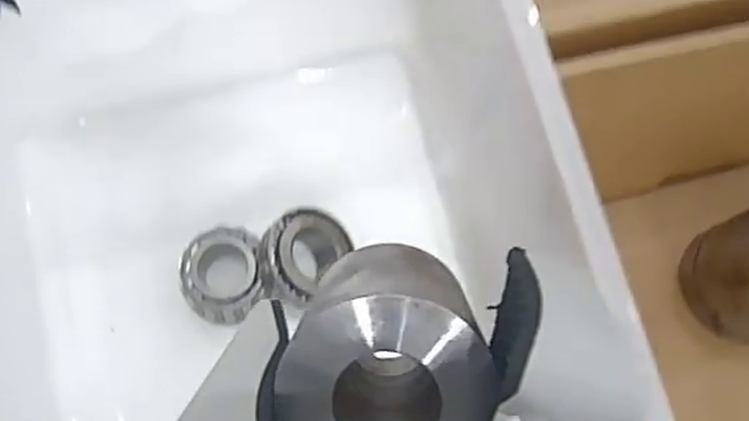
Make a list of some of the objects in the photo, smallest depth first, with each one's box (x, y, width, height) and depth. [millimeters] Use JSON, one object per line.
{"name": "metal roller bearing", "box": [260, 207, 94, 101], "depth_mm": 244}
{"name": "metal roller bearing", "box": [180, 227, 86, 99], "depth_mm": 250}

